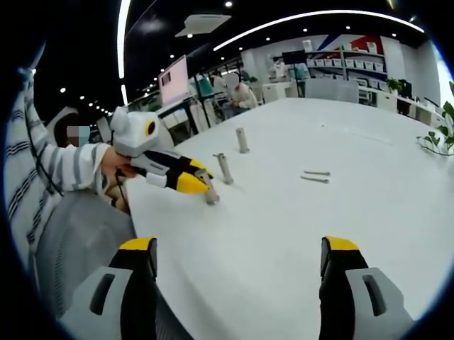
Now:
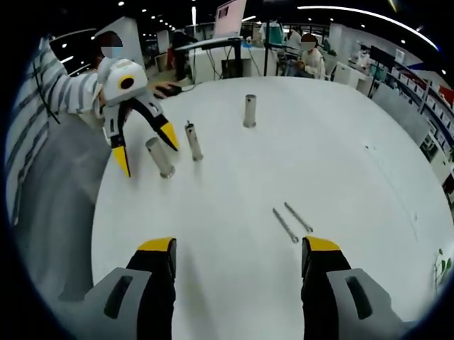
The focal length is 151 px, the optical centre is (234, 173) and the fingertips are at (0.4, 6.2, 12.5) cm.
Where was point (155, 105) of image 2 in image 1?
[172, 151]
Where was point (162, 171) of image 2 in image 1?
[208, 200]
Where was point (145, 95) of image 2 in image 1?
[159, 146]
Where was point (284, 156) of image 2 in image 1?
[282, 154]
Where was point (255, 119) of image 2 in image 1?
[247, 146]
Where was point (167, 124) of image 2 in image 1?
[192, 161]
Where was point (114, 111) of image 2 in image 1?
[145, 159]
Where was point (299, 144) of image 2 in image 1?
[283, 146]
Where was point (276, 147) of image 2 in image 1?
[273, 153]
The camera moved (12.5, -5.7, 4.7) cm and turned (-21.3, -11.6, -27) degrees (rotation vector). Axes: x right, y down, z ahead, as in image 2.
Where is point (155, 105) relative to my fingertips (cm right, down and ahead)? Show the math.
Match in image 1: (172, 151)
Lens distortion: too large to triangulate
Depth ≈ 21.4 cm
Right of the camera ≈ -13.5 cm
Down from the camera ≈ -11.6 cm
Offset = (right, down, depth) − fingertips = (-13.5, -11.6, 21.4) − (0.4, 6.2, 12.5) = (-13.9, -17.8, 8.9) cm
Between the fingers? no
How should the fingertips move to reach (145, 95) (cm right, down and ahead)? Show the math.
Match in image 1: (159, 146)
Lens distortion: too large to triangulate
Depth ≈ 20.3 cm
Right of the camera ≈ -15.4 cm
Down from the camera ≈ -13.5 cm
Offset = (right, down, depth) − fingertips = (-15.4, -13.5, 20.3) − (0.4, 6.2, 12.5) = (-15.8, -19.7, 7.8) cm
Between the fingers? no
